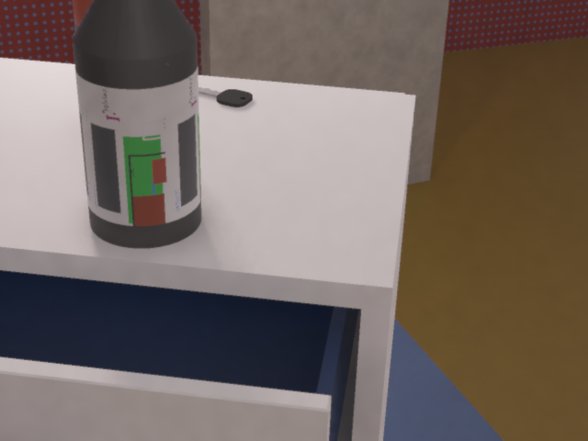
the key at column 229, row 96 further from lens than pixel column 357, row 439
Yep
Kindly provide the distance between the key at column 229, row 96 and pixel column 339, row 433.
26.3 cm
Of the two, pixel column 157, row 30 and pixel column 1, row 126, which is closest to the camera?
Pixel column 157, row 30
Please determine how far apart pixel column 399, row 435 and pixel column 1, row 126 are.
70.8 cm
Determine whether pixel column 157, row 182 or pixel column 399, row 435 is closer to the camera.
Pixel column 157, row 182
